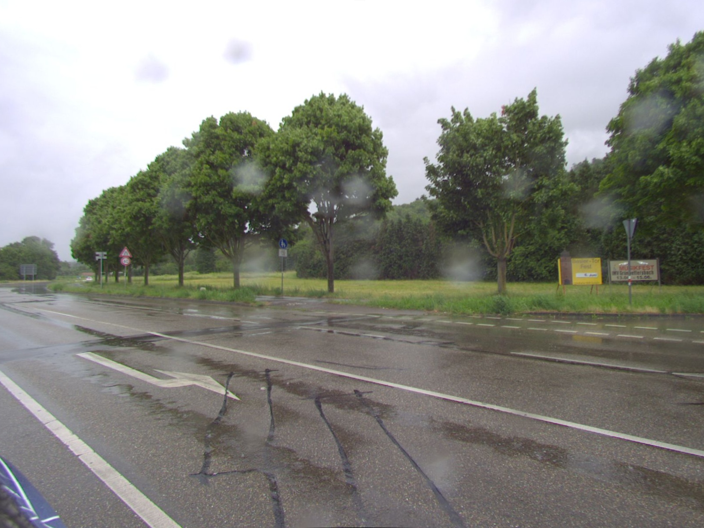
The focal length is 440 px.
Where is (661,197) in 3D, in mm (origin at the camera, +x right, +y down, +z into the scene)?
(14405, -2985, 20051)

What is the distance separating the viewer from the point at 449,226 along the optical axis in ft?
70.6

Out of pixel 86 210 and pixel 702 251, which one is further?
pixel 86 210

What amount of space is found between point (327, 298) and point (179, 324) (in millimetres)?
10348

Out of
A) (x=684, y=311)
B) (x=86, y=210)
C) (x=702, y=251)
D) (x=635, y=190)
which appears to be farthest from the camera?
(x=86, y=210)

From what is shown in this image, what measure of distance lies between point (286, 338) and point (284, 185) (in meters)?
9.10

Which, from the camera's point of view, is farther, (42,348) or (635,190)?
(635,190)

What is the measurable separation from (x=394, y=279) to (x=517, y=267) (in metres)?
18.4

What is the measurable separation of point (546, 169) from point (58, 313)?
2154cm

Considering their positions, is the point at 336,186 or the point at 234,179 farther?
the point at 234,179

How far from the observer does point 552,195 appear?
744 inches

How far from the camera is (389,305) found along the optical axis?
17598mm

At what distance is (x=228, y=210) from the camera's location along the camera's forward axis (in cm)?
2719

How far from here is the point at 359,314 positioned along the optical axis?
19174 mm

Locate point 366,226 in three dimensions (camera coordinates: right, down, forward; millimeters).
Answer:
(921, -2233, 26805)

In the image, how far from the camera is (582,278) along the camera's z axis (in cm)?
2173

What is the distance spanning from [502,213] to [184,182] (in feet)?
64.6

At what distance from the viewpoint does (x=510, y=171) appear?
18.9 m

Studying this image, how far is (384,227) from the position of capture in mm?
62710

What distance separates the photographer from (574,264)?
21889mm

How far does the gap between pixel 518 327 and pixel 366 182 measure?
10.5m

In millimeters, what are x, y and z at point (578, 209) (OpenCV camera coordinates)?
(22899, -5368, 43846)

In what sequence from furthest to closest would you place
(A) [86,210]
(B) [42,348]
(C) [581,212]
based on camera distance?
1. (A) [86,210]
2. (C) [581,212]
3. (B) [42,348]
